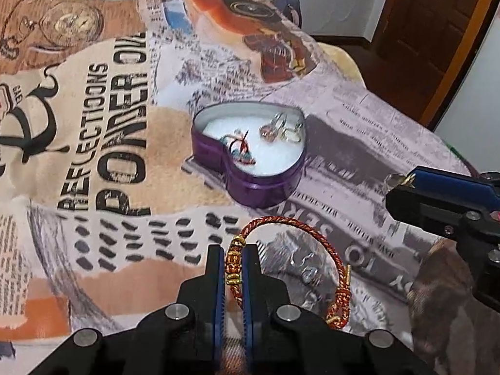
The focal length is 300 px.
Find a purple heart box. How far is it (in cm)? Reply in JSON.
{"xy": [257, 191], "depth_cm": 21.8}
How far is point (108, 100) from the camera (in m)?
0.285
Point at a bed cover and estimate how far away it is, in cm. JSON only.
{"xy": [68, 211], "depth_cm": 18.2}
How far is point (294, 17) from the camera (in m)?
1.323
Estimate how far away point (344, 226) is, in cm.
21.5
